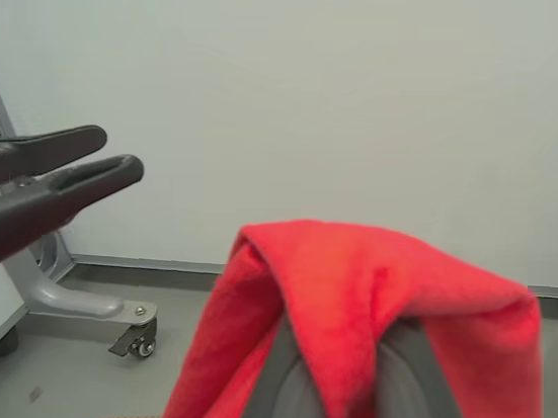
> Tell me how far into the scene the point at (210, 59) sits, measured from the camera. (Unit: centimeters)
That's 65.8 cm.
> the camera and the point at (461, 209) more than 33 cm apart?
yes
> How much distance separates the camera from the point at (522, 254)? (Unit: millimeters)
Depth: 673 mm.
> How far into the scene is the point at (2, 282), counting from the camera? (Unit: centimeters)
That's 76.5 cm.
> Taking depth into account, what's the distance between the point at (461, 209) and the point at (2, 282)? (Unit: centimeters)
They're about 67.0 cm apart.
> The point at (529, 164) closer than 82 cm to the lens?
yes
